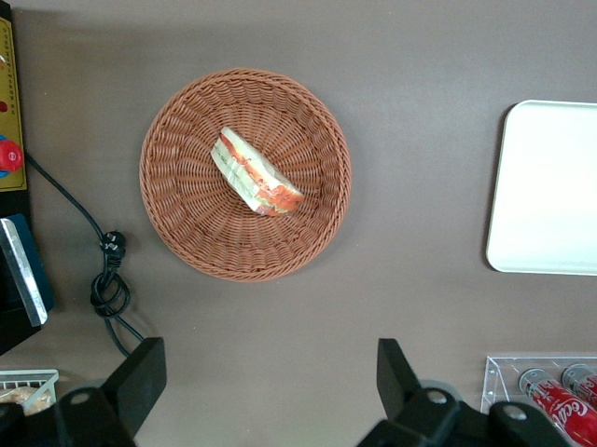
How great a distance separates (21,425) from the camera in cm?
9.8

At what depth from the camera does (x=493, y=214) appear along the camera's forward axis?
565 mm

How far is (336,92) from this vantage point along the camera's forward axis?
1.743 ft

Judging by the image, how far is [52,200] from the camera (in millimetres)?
552

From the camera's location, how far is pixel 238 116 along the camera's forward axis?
0.52 m

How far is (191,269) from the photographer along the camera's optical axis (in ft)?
1.89

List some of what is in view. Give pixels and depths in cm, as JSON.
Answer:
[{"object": "basket", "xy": [186, 233], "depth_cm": 53.5}, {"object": "tray", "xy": [550, 185], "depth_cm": 56.0}, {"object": "sandwich", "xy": [255, 174], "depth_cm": 44.2}]

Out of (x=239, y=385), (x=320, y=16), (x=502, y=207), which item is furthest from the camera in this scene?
(x=239, y=385)

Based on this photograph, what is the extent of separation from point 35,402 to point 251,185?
1.644 feet

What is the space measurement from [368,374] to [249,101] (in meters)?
0.48

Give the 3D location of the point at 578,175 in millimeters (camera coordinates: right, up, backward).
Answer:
(432, 82, -559)

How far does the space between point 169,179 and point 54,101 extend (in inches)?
8.00

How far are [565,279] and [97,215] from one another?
75.9cm

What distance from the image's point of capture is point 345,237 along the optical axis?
0.57 m

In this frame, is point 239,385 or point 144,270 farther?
point 239,385

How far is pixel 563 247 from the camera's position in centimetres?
57.9

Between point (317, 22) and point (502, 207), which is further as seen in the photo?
point (502, 207)

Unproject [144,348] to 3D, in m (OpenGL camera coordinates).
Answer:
(-0.058, -0.045, -0.134)
